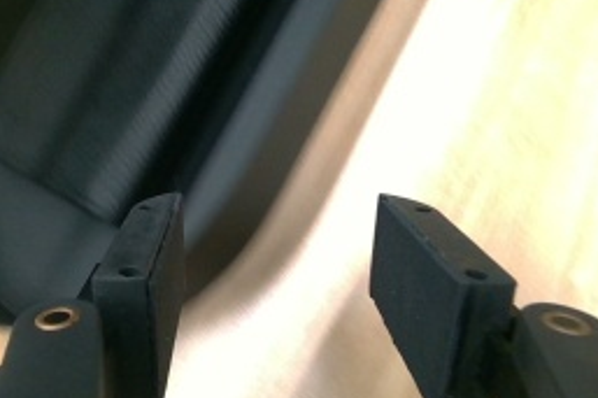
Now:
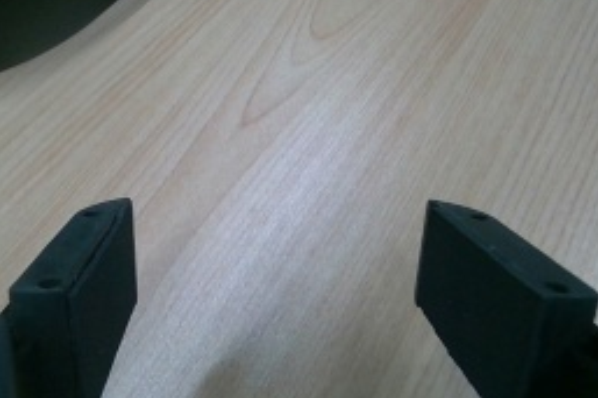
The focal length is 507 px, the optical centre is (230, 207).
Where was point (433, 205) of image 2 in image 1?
on the gripper
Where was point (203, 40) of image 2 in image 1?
hidden
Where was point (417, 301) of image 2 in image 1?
on the gripper
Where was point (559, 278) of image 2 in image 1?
on the gripper
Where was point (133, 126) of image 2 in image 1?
out of view
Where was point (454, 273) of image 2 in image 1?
on the gripper
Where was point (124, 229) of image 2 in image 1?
on the gripper
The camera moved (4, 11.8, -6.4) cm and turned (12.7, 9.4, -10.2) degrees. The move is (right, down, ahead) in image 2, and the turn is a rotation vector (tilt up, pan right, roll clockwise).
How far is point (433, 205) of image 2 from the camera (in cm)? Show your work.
Same point in image 1: it moves with the camera, so can't triangulate
Estimated depth ≈ 9.4 cm
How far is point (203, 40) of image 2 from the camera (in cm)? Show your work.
Same point in image 1: hidden, so can't triangulate
Estimated depth ≈ 19.3 cm
